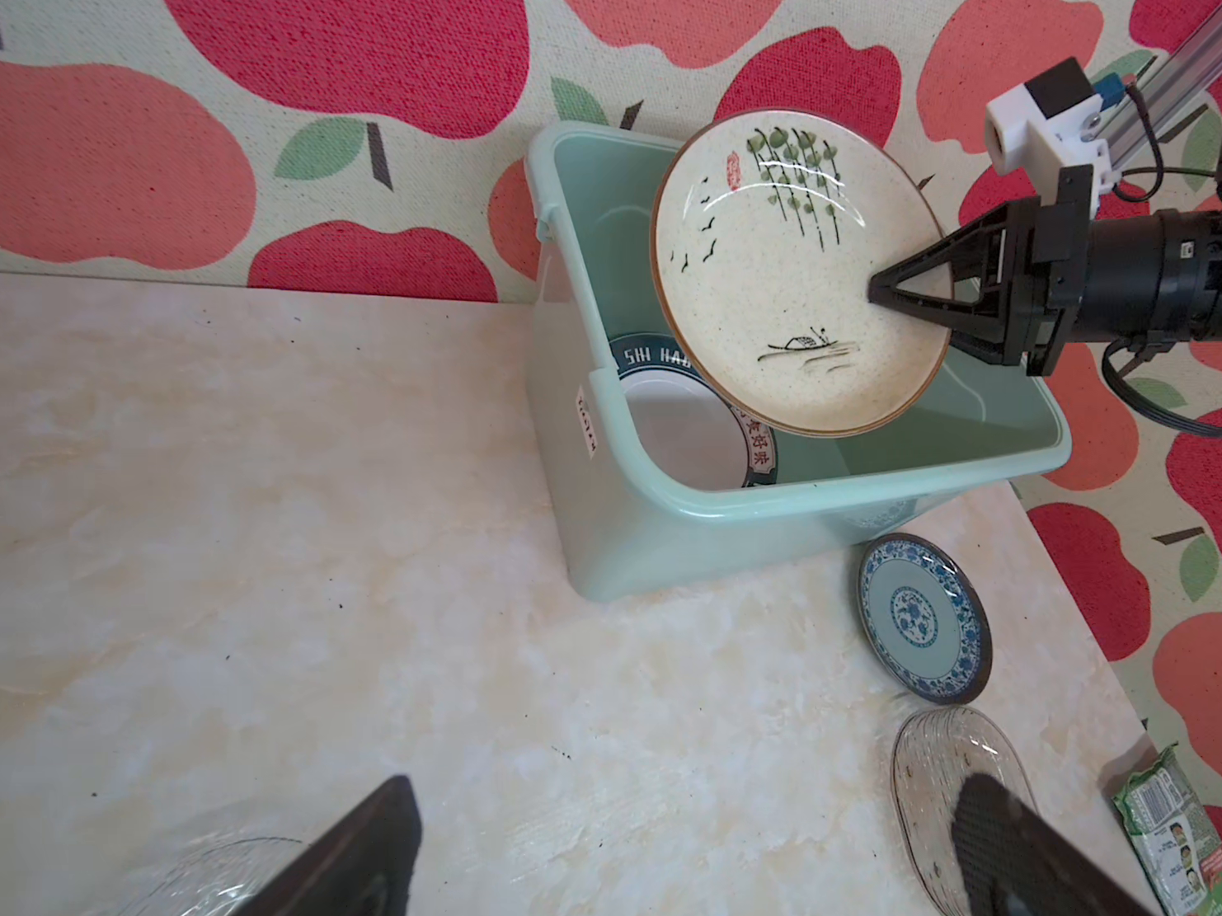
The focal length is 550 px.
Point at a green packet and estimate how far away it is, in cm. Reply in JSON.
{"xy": [1199, 884], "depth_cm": 49.7}
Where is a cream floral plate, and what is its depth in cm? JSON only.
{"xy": [787, 211], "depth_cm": 32.8}
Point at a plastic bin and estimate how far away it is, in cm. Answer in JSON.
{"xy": [583, 183], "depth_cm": 35.5}
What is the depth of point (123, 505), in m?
0.321
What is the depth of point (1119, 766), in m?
0.539
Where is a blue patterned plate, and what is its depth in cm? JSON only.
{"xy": [924, 620], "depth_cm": 52.2}
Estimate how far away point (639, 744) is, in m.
0.373
